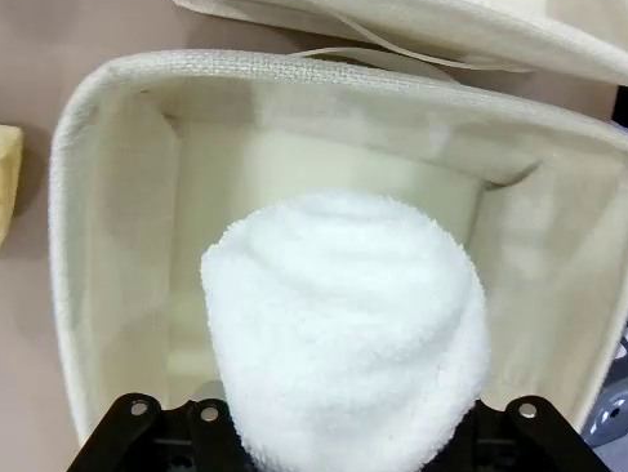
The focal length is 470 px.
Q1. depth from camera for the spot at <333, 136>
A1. 233 mm

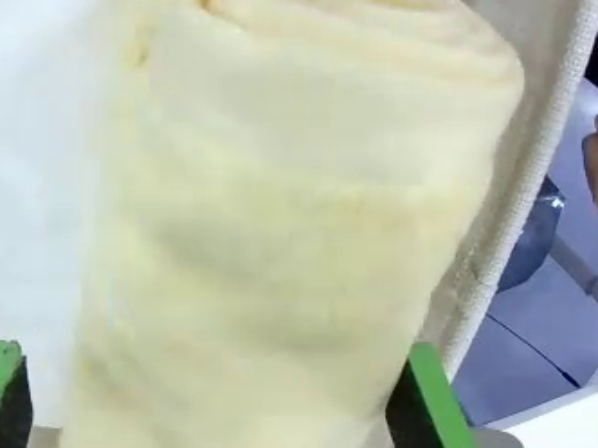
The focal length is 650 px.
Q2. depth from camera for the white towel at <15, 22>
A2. 120 mm

